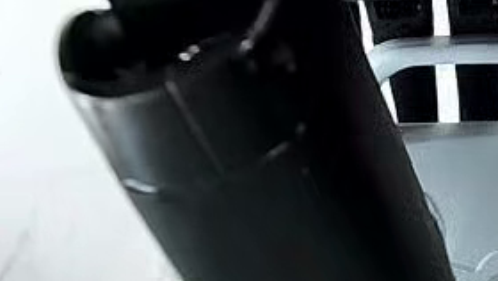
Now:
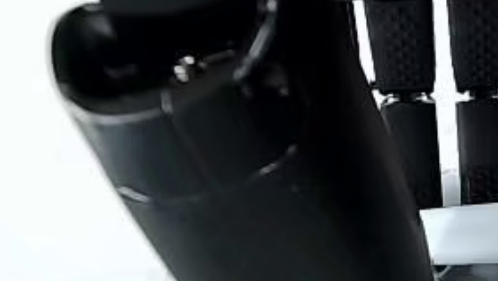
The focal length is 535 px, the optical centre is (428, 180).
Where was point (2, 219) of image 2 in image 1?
[40, 91]
